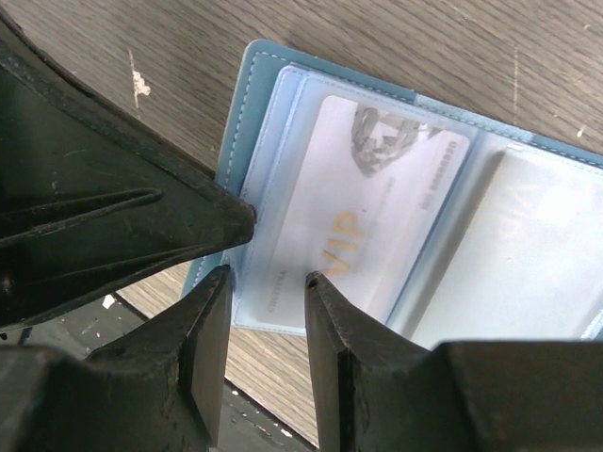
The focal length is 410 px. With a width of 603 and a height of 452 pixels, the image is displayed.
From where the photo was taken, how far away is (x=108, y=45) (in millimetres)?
169

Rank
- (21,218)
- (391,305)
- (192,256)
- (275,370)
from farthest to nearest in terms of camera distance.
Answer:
1. (275,370)
2. (391,305)
3. (192,256)
4. (21,218)

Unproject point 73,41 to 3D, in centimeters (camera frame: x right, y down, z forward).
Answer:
(-10.0, -8.1, 17.2)

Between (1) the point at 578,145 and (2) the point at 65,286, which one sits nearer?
(2) the point at 65,286

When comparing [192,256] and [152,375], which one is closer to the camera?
[152,375]

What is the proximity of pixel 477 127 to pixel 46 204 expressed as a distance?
0.132 meters

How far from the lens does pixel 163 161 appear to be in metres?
0.110

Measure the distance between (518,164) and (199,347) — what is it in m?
0.114

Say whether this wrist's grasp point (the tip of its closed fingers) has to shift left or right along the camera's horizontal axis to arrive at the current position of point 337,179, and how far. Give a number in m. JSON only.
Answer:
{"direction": "right", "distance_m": 0.024}

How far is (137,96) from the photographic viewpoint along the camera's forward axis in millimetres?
172

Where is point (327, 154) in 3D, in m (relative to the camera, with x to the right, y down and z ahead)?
(0.008, -0.023, 0.133)

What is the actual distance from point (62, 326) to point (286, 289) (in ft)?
0.490

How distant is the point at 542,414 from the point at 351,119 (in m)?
0.109

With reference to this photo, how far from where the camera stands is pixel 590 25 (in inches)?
5.13

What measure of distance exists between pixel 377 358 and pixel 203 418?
0.040 metres

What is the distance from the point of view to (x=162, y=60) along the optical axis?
6.51 inches

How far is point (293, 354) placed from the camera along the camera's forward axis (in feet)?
0.619

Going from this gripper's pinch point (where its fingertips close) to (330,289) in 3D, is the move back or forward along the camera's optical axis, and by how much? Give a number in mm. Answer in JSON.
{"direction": "back", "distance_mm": 27}

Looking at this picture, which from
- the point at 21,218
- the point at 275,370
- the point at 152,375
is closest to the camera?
the point at 152,375

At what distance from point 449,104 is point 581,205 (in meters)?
0.053

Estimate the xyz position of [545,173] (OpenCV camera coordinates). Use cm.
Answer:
(7.8, -1.7, 13.4)

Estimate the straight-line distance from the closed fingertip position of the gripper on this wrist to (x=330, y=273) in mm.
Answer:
23

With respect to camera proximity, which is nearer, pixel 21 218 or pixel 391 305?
pixel 21 218

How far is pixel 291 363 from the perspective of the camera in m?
0.191

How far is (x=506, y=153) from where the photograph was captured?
0.135 metres

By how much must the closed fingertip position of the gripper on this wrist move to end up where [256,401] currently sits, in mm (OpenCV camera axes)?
(-10, 68, 53)

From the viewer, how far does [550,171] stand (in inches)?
5.28
